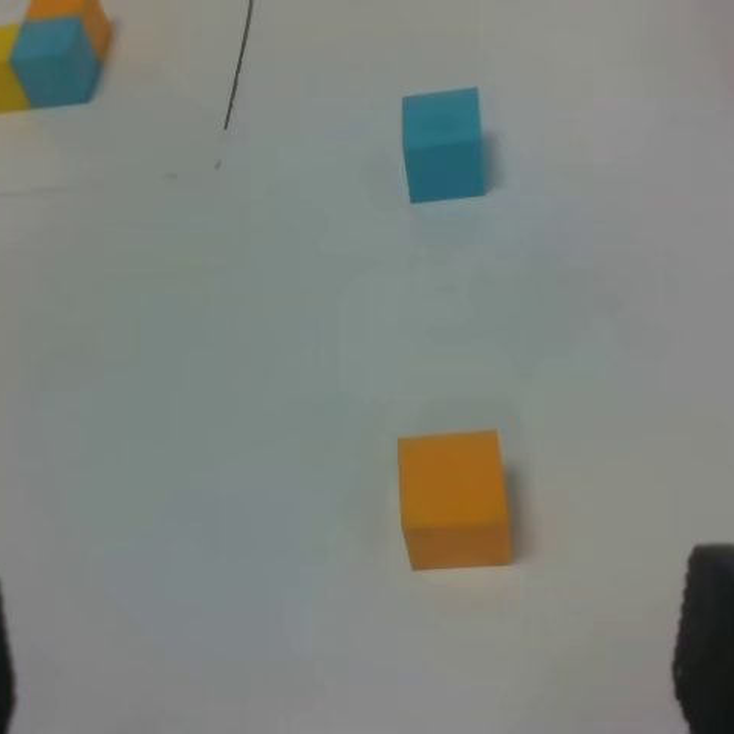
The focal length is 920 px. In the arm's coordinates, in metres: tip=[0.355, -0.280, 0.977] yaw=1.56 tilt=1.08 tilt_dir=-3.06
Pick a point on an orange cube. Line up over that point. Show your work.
Orange cube: pixel (453, 499)
Going straight down, the gripper lands: below the picture
Gap right in the picture ≈ 0.024 m
Gap up in the picture ≈ 0.133 m
Picture right, in the arm's axes = (cos(yaw), sin(yaw)) = (cos(1.56), sin(1.56)) = (0.011, 1.000)
Picture up, in the arm's axes = (-sin(yaw), cos(yaw)) = (-1.000, 0.011)
Move = gap right × picture right + gap up × picture up = 0.024 × (0.011, 1.000) + 0.133 × (-1.000, 0.011) = (-0.133, 0.025) m
New position = tip + move = (0.355, -0.280) + (-0.133, 0.025) = (0.222, -0.255) m
Distance to move = √((-0.133)² + 0.025²) = 0.135 m
Already lined up (within 0.02 m)? 0.135 ≥ 0.02, so no
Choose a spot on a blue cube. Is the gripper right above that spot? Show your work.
Blue cube: pixel (441, 146)
Going straight down, the gripper lands: below the picture
Gap right in the picture ≈ 0.040 m
Gap up in the picture ≈ 0.333 m
Picture right, in the arm's axes = (cos(yaw), sin(yaw)) = (cos(1.56), sin(1.56)) = (0.011, 1.000)
Picture up, in the arm's axes = (-sin(yaw), cos(yaw)) = (-1.000, 0.011)
Move = gap right × picture right + gap up × picture up = 0.040 × (0.011, 1.000) + 0.333 × (-1.000, 0.011) = (-0.333, 0.044) m
New position = tip + move = (0.355, -0.280) + (-0.333, 0.044) = (0.022, -0.236) m
Distance to move = √((-0.333)² + 0.044²) = 0.336 m
Lined up (within 0.02 m)? 0.336 ≥ 0.02, so no
